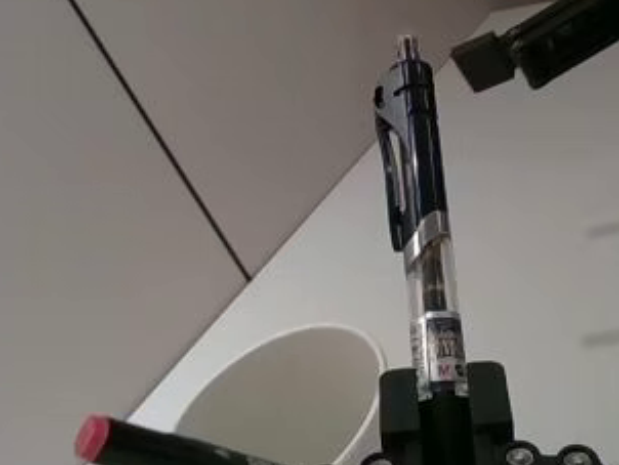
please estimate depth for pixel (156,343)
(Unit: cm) 56.9 centimeters, roughly.
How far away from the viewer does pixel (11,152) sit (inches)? Depth: 19.4 inches.
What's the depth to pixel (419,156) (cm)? Around 18.2 centimeters.
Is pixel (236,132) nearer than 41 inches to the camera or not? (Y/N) Y
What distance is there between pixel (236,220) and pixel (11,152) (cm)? I get 17.4 centimeters.
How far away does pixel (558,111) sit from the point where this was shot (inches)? Roughly 24.8 inches.
